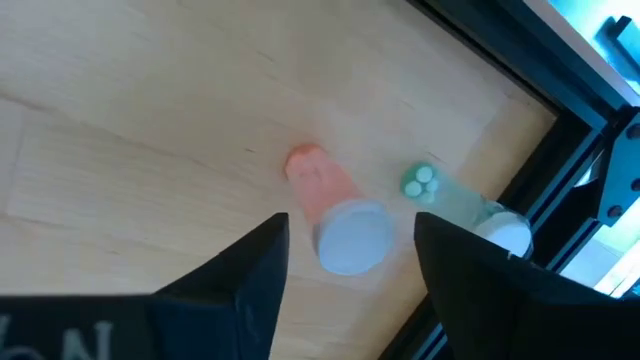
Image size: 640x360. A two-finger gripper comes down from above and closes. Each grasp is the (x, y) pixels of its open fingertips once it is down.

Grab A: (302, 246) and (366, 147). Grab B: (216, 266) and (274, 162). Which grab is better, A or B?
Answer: A

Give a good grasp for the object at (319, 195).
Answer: [[277, 231], [380, 163]]

